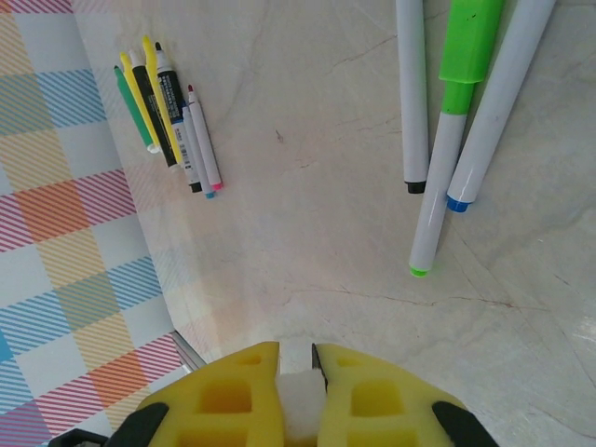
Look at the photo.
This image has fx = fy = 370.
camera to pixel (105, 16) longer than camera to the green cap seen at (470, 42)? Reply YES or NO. YES
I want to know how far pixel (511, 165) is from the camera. ~12 cm
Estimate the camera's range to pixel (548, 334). ~13 cm
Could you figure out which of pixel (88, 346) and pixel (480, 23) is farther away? pixel (88, 346)
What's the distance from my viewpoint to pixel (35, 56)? ~58 cm
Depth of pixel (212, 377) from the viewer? ~7 cm
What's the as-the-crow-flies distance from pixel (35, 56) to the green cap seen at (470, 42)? ~69 cm
